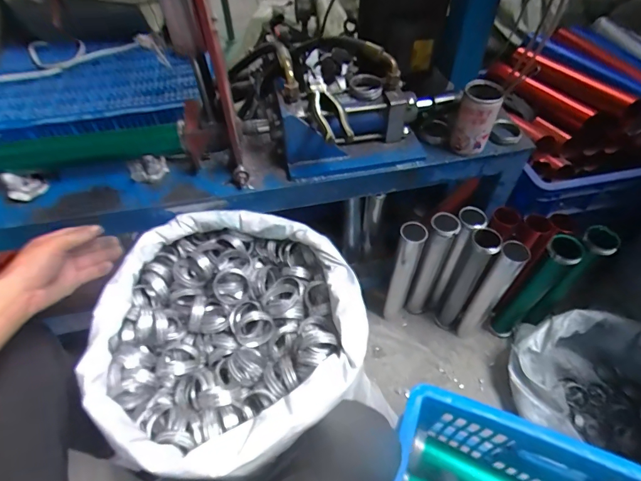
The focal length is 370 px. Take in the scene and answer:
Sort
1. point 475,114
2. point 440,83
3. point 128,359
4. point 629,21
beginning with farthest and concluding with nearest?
point 629,21
point 440,83
point 475,114
point 128,359

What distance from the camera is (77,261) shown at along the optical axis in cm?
51.0

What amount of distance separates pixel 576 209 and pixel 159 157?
0.898 m

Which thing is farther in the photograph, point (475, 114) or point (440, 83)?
point (440, 83)

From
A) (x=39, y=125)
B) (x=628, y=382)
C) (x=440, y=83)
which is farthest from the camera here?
(x=39, y=125)

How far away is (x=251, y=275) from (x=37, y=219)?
14.66 inches

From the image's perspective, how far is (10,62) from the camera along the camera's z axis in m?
1.335

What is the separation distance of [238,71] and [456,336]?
84.7 centimetres

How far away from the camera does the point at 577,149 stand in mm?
791

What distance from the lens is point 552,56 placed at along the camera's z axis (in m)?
0.922

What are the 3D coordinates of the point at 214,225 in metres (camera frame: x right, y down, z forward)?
(-0.182, -0.025, 0.637)

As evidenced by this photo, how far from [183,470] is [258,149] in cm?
51.9

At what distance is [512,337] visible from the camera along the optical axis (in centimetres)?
97.2

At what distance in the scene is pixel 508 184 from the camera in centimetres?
75.5

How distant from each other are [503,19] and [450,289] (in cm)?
74.3

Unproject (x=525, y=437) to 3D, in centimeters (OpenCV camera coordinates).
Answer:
(28.7, 27.6, 52.1)

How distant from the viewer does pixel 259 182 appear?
65.7cm

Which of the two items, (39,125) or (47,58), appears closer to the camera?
(39,125)

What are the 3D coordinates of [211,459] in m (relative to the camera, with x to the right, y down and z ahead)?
(-0.123, 0.247, 0.419)

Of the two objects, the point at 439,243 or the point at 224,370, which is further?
the point at 439,243

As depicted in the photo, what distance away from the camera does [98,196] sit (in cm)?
63.3

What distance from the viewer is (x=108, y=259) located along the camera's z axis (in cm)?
51.5

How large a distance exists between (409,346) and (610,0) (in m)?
1.472
